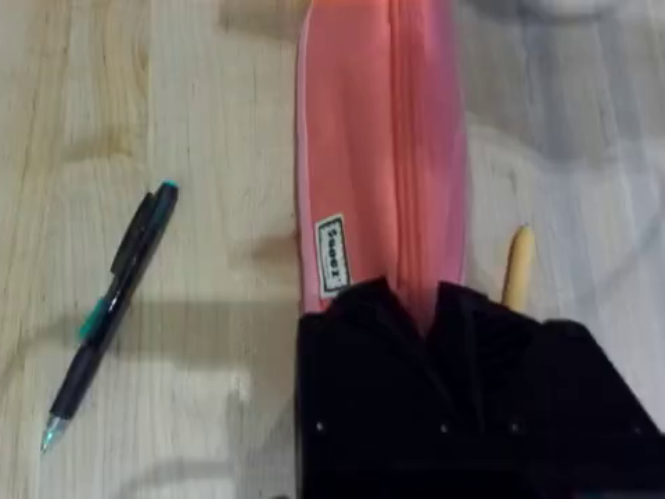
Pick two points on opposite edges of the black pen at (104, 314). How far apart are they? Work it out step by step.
True size: about 14.5 cm
Edges: (40, 448), (168, 184)
Size in pixels = sqrt((168 - 40)^2 + (448 - 184)^2) = 293 px
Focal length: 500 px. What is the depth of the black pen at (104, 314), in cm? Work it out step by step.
Distance = focal length * true size / size in pixels = 500 * 14.5 / 293 = 24.7 cm
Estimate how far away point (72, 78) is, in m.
0.29
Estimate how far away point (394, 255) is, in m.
0.19
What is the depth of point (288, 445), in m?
0.25
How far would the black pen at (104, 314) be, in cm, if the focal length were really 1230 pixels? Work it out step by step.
Distance = focal length * true size / size in pixels = 1230 * 14.5 / 293 = 60.9 cm
